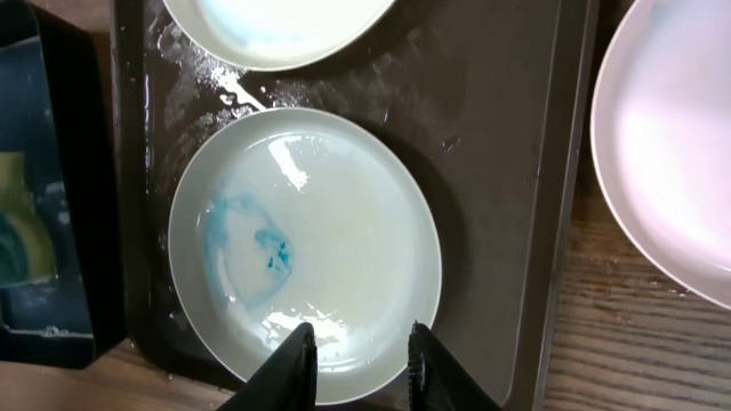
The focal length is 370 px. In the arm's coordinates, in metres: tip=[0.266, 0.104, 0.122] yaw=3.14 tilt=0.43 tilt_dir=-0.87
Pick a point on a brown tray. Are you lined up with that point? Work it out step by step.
Brown tray: pixel (491, 171)
Spot straight below the gripper: (425, 244)
Error right in the image ≈ 0.035 m
Error up in the image ≈ 0.041 m
Image right, in the arm's axes = (cos(yaw), sin(yaw)) = (cos(3.14), sin(3.14)) = (-1.000, 0.002)
Image up, in the arm's axes = (-sin(yaw), cos(yaw)) = (-0.002, -1.000)
Move = error right × image right + error up × image up = 0.035 × (-1.000, 0.002) + 0.041 × (-0.002, -1.000) = (-0.035, -0.041) m
Target = tip + move = (0.266, 0.104) + (-0.035, -0.041) = (0.231, 0.063) m
Distance to move = √((-0.035)² + (-0.041)²) = 0.054 m
Lined up (within 0.02 m)? 0.054 ≥ 0.02, so no
